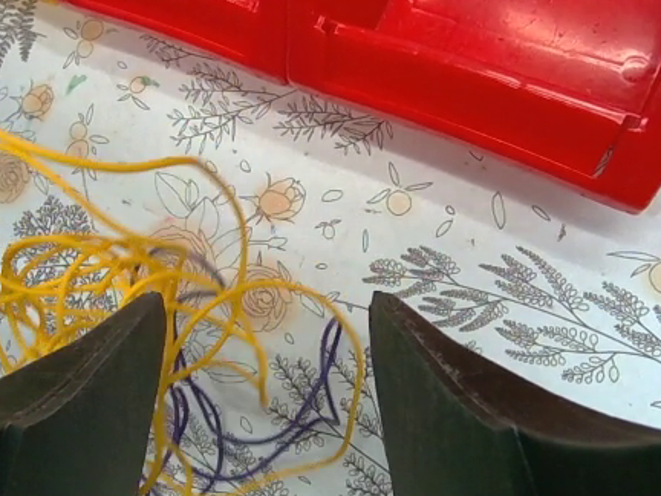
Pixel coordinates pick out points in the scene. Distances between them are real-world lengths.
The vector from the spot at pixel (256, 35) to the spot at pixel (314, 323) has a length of 11 cm.
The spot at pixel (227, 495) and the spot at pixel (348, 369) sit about 7 cm from each other.
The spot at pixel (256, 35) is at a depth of 20 cm.
